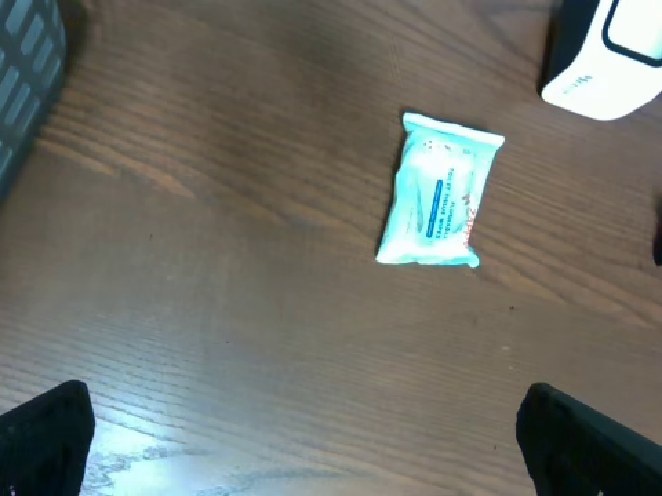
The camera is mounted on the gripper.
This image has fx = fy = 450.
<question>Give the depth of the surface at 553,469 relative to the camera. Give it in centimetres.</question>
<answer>8.7 centimetres</answer>
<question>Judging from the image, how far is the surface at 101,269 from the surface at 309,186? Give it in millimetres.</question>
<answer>174 millimetres</answer>
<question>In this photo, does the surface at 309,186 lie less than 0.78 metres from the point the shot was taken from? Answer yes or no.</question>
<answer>yes</answer>
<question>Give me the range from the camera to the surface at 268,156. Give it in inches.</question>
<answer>14.3 inches</answer>
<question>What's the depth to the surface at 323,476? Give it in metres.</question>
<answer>0.355 metres</answer>
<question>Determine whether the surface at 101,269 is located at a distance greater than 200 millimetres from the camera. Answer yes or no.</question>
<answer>yes</answer>
